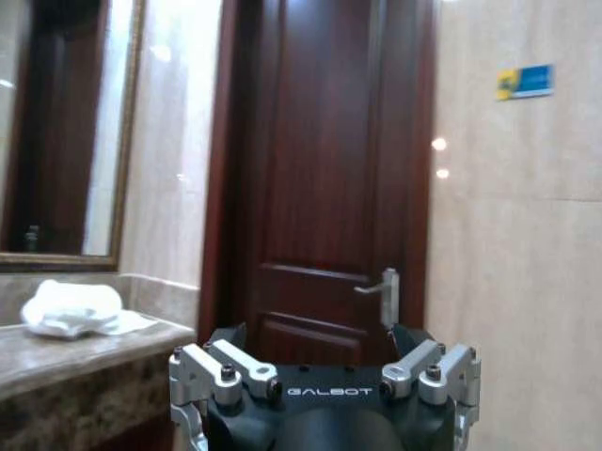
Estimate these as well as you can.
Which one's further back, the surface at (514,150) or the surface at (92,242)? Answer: Probably the surface at (92,242).
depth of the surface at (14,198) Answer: It's roughly 177.0 centimeters from the lens.
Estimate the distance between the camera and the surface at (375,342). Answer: The camera is 101.9 centimeters from the surface at (375,342).
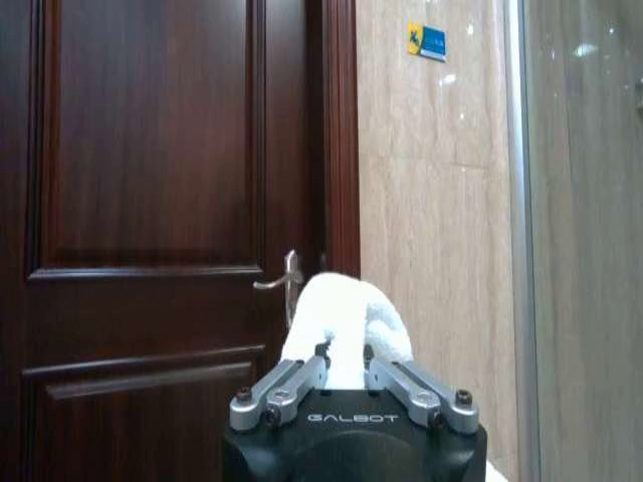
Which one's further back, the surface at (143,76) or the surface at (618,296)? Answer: Probably the surface at (618,296).
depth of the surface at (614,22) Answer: It's roughly 115.4 centimeters from the lens.
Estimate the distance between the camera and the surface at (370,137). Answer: The camera is 78.3 centimeters from the surface at (370,137).
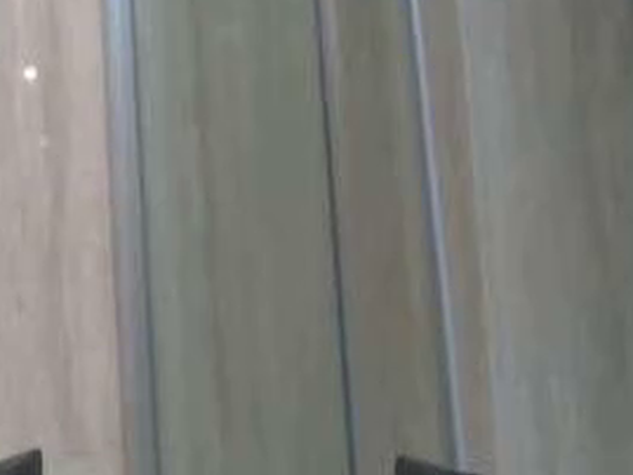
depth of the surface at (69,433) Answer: It's roughly 97.5 centimeters from the lens.
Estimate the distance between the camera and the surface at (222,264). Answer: The camera is 93.1 centimeters from the surface at (222,264).
